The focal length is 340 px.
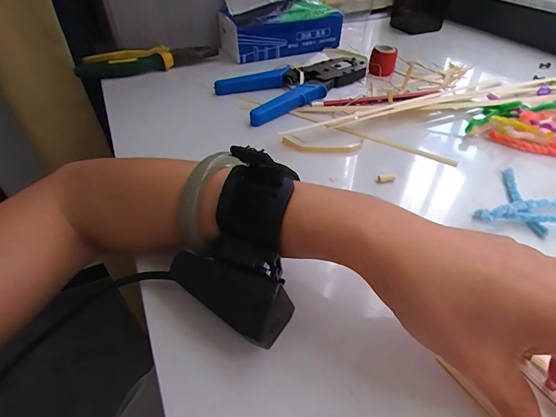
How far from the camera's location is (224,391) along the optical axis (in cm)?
17.7

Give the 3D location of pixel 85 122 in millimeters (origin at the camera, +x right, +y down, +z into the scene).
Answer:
(-343, -152, 611)

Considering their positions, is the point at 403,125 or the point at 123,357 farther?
the point at 123,357

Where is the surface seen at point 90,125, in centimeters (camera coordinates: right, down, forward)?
(-33.7, -15.0, 61.7)

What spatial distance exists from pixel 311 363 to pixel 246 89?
35.3cm

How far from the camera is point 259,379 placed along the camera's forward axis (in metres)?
0.180

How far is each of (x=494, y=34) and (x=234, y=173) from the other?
2.113 ft

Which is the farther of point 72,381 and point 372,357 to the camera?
point 72,381

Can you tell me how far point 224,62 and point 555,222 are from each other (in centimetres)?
45.8

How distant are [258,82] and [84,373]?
102.0cm

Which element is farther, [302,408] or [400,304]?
[302,408]

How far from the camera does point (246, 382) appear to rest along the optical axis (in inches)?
7.06

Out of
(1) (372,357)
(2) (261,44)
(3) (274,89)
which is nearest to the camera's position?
(1) (372,357)

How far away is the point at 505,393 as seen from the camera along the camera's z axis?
0.147 m

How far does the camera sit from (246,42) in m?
0.501

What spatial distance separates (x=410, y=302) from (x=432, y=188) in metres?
0.262

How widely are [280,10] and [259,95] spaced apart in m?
0.158

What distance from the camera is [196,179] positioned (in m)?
0.193

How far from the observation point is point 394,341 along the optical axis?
0.651 feet

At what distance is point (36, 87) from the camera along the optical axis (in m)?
0.516

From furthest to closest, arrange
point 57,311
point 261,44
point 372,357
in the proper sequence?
point 57,311
point 261,44
point 372,357

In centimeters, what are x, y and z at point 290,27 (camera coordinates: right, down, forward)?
(1.8, -27.0, 51.1)

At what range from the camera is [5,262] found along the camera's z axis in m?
0.188
